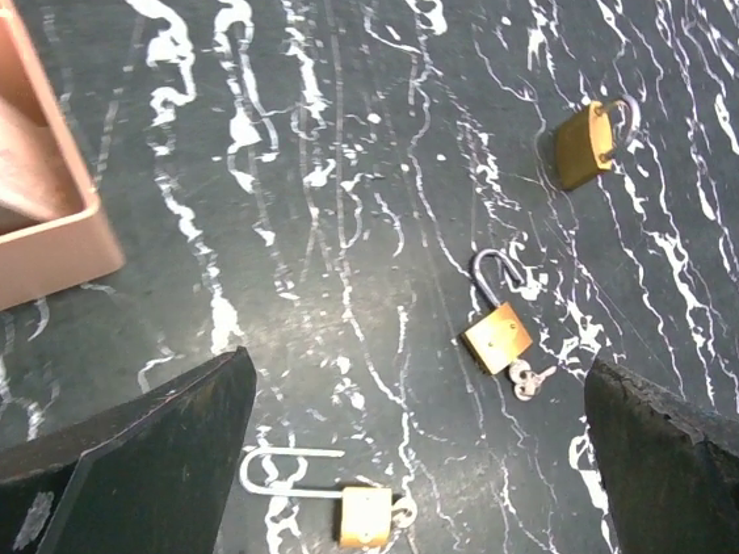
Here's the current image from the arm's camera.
Prompt: If you covered the half of the photo that does show the lock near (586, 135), which half would stay visible, left or right?
Options: right | left
Response: left

Prompt: To bring the padlock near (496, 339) and the gripper together by moving only the padlock, which way should it go in the camera view: left or right?
Options: right | left
Response: left

